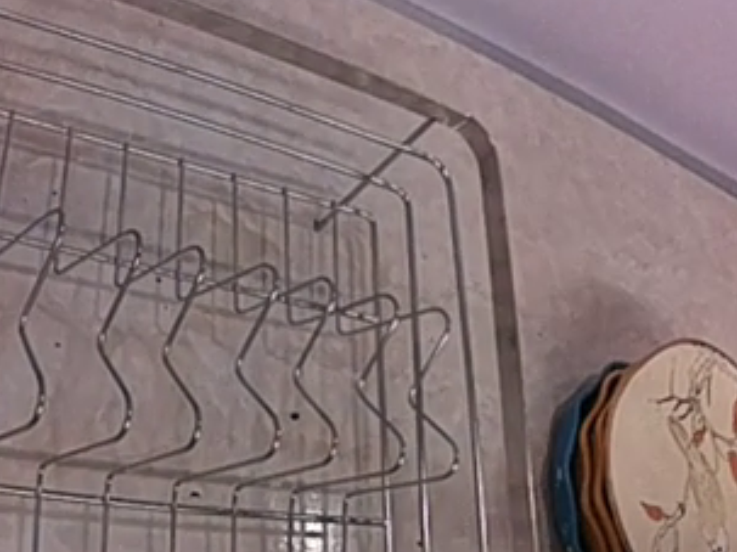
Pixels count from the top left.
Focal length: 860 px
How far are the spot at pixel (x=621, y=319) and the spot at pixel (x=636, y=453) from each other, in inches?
6.0 in
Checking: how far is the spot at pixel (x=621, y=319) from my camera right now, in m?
0.646 m
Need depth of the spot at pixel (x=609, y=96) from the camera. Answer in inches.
30.0 in
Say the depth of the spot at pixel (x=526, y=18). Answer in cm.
66.6 cm
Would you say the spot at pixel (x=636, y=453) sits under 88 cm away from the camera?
Yep
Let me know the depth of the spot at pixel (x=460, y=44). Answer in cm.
64.1 cm
